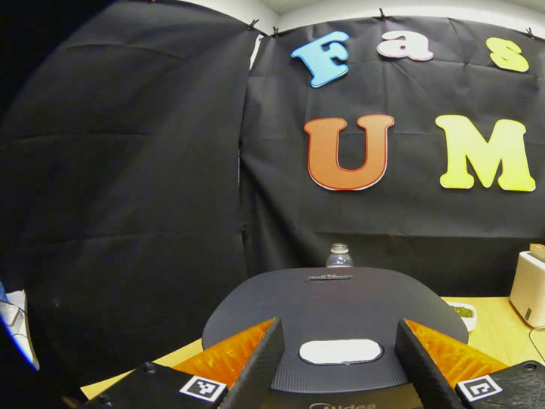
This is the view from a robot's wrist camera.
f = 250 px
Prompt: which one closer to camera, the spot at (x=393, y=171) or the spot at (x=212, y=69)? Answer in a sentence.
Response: Comparing the spot at (x=393, y=171) with the spot at (x=212, y=69), the nearer to the camera is the spot at (x=393, y=171).

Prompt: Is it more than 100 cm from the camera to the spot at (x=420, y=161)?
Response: nope

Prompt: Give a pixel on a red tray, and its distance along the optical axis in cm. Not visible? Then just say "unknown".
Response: unknown

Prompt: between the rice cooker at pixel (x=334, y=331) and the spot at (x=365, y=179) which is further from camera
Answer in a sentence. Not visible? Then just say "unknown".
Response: In terms of distance to the camera, between the rice cooker at pixel (x=334, y=331) and the spot at (x=365, y=179) the larger belongs to the spot at (x=365, y=179).

